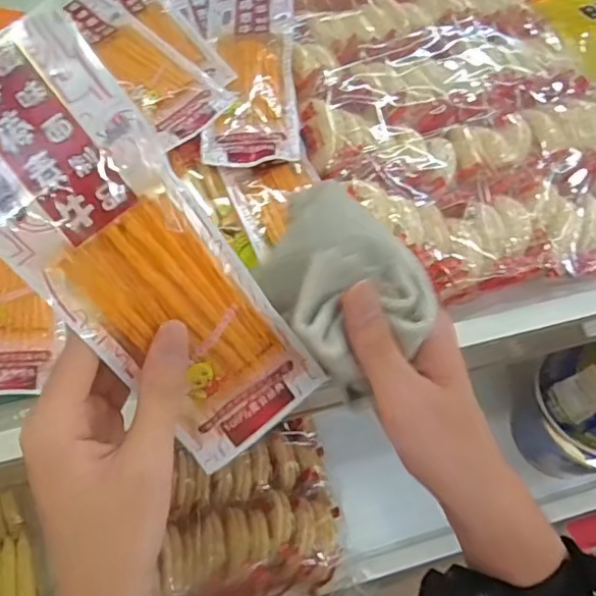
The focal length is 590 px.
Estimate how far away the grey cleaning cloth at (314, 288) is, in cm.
29.9
